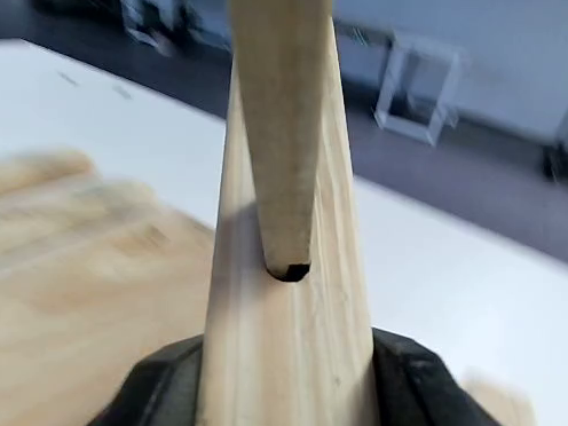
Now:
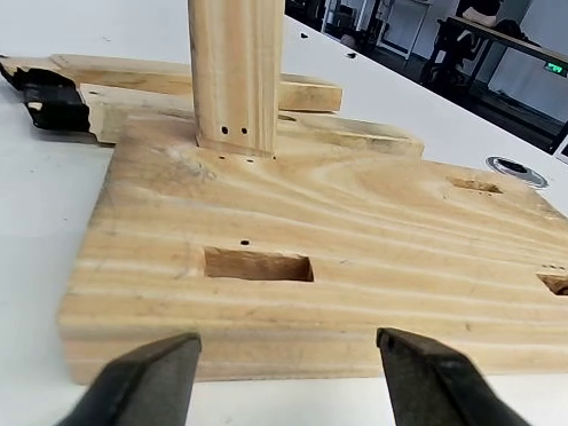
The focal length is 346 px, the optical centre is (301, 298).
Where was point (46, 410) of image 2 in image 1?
out of view
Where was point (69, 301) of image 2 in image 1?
out of view
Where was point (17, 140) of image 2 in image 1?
out of view
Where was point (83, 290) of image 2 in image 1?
out of view
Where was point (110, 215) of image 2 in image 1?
out of view
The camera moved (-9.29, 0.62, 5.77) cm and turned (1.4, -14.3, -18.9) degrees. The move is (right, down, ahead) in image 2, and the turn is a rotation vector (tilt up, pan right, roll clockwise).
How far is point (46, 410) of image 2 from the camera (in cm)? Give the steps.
Same point in image 1: out of view, so can't triangulate
Depth by eye ≈ 10.2 cm
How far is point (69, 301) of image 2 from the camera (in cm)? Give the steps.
Same point in image 1: out of view, so can't triangulate
Depth by eye ≈ 9.5 cm
